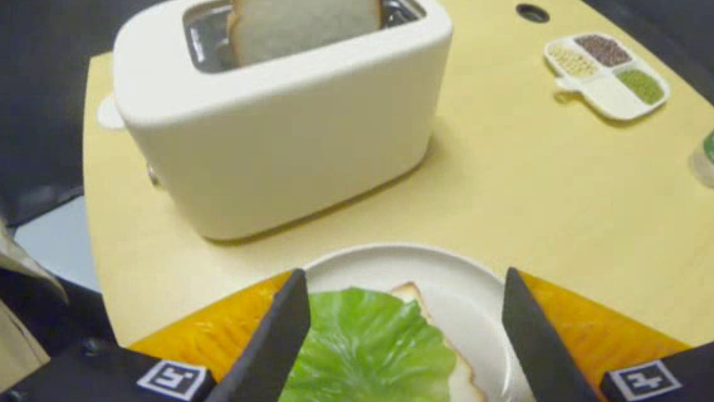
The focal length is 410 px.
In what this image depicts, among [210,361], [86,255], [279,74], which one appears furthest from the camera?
[86,255]

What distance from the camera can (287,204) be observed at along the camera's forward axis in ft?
1.00

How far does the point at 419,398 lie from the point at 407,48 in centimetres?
25.4

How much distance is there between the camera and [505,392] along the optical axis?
0.839 feet

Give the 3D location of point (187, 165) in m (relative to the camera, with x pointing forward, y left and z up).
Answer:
(0.224, 0.098, 0.019)

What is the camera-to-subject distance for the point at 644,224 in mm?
334

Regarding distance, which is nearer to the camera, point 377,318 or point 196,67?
point 196,67

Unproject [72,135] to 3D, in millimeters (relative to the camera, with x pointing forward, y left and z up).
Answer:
(831, 714, 135)

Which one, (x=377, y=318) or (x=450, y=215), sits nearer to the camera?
(x=377, y=318)

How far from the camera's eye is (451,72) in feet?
1.43

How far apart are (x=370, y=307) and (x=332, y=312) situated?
0.03 m

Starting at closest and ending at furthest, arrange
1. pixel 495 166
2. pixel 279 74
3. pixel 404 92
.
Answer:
pixel 279 74 → pixel 404 92 → pixel 495 166

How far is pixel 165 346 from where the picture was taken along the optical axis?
0.10m

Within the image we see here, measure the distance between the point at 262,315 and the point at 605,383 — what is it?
95mm

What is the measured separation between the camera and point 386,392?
0.24 m

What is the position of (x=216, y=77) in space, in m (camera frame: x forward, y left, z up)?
(0.192, 0.073, 0.068)

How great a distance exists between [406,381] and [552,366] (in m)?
0.17

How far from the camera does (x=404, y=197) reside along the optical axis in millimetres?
355

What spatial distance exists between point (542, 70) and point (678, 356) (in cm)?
46.4

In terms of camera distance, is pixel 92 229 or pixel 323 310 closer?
pixel 323 310

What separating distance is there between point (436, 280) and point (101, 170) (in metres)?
0.33

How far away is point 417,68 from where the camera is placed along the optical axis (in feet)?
0.78

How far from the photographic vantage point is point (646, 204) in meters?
0.34
